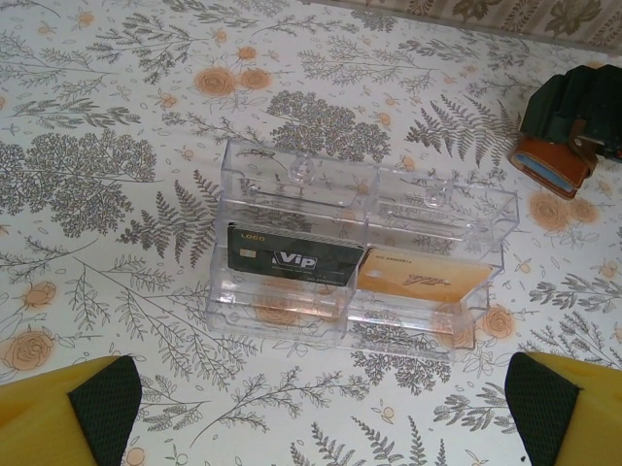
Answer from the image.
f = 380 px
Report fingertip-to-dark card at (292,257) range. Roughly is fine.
approximately 168 millimetres
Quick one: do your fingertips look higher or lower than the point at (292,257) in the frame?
lower
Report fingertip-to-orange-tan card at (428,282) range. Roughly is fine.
approximately 196 millimetres
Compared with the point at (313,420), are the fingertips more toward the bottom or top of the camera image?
top
